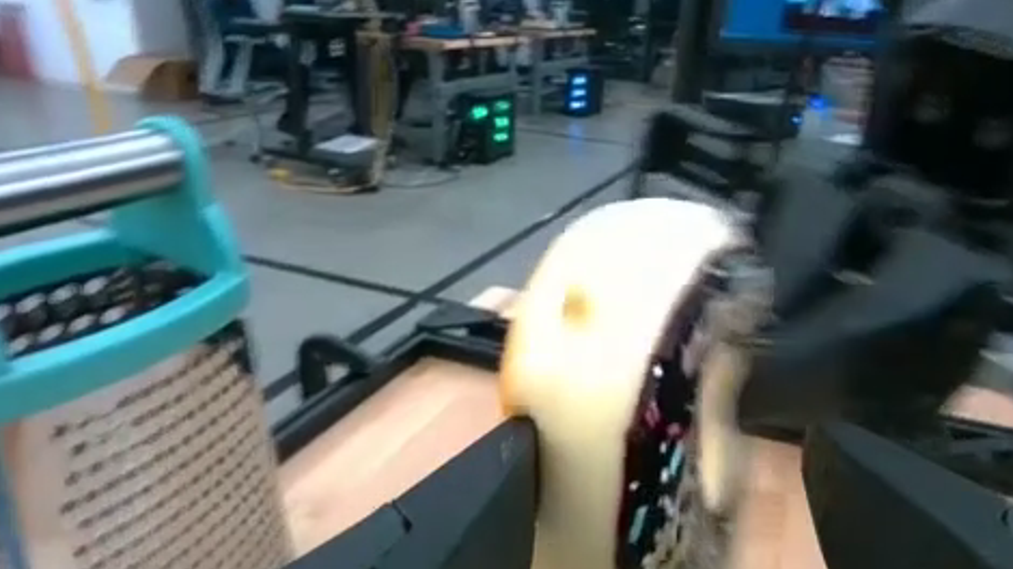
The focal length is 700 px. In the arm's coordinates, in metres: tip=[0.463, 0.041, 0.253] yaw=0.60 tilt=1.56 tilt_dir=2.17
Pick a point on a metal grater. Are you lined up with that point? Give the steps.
Metal grater: at (108, 494)
Spot straight below the gripper: (669, 440)
Offset right in the image ≈ -0.178 m
Offset up in the image ≈ 0.107 m (as if seen from straight overhead; perspective puts the point's pixel below the landing spot)
Image right, in the arm's axes = (cos(yaw), sin(yaw)) = (cos(0.60), sin(0.60)) = (0.825, 0.565)
Image up, in the arm's axes = (-sin(yaw), cos(yaw)) = (-0.565, 0.825)
Move = offset right · image right + offset up · image up = -0.178 · (0.825, 0.565) + 0.107 · (-0.565, 0.825) = (-0.207, -0.012) m
Target = tip + move = (0.463, 0.041) + (-0.207, -0.012) = (0.256, 0.029) m
Distance to move = √((-0.207)² + (-0.012)²) = 0.207 m
Lined up (within 0.02 m)? 0.207 ≥ 0.02, so no
